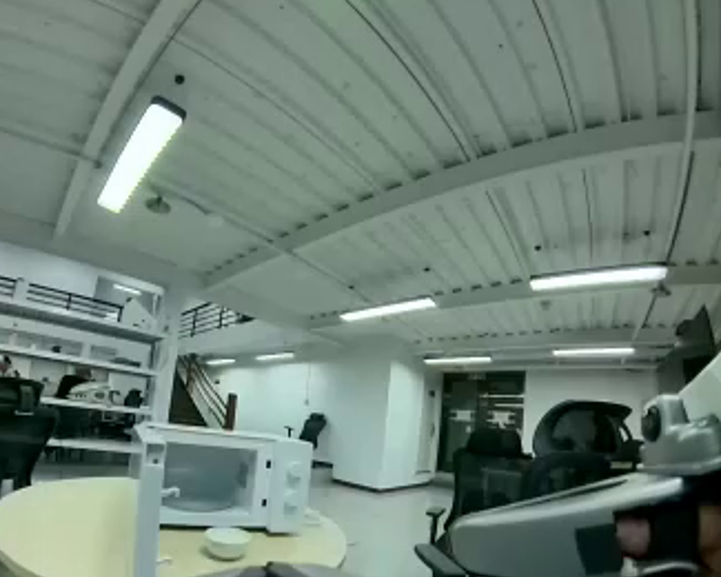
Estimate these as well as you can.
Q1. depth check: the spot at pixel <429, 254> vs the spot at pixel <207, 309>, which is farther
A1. The spot at pixel <207, 309>

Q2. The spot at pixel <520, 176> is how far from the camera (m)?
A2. 2.3m

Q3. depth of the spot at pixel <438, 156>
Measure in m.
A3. 2.5m

